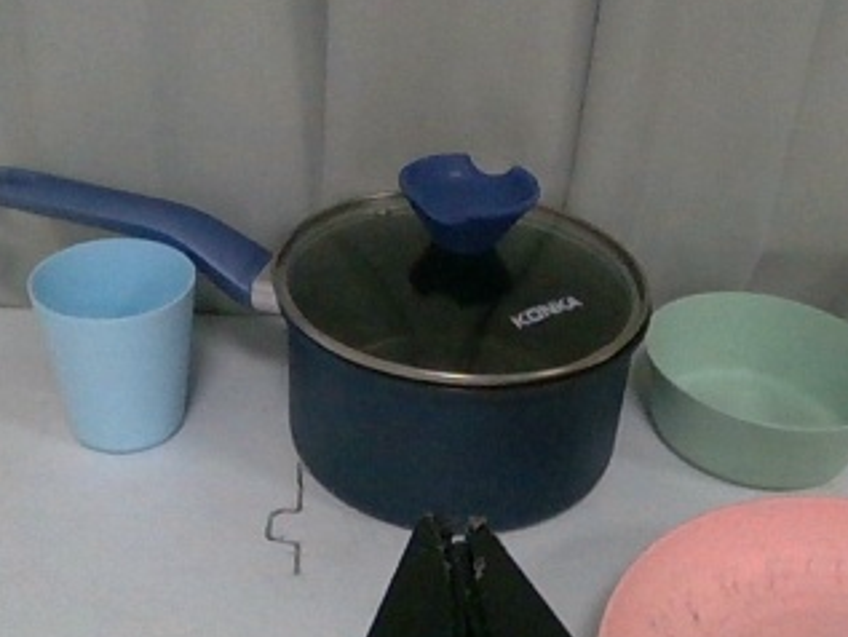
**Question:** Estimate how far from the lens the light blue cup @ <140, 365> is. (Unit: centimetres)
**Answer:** Around 48.9 centimetres.

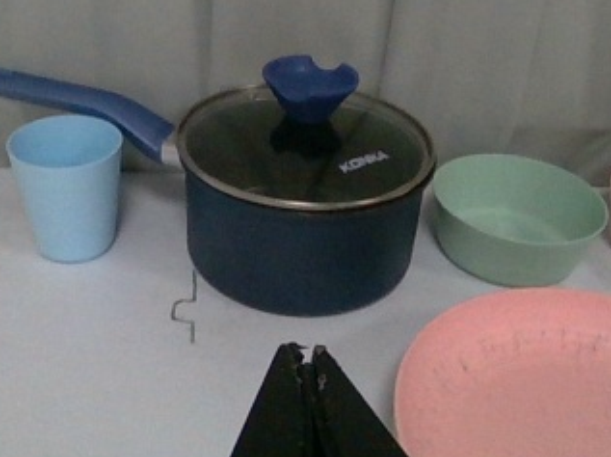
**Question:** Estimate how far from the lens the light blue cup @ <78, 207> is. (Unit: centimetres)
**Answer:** Around 51.3 centimetres.

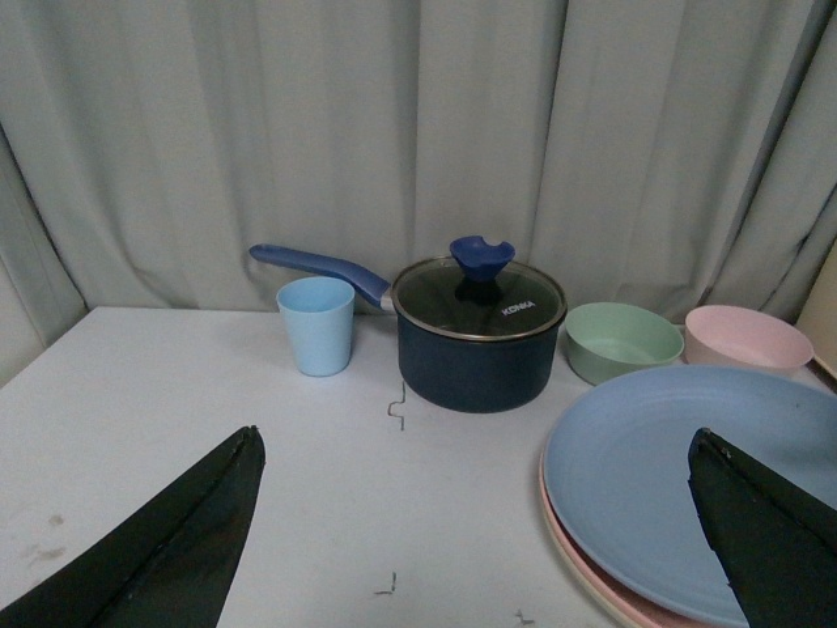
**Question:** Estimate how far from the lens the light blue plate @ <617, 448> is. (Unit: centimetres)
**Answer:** Around 44.1 centimetres.

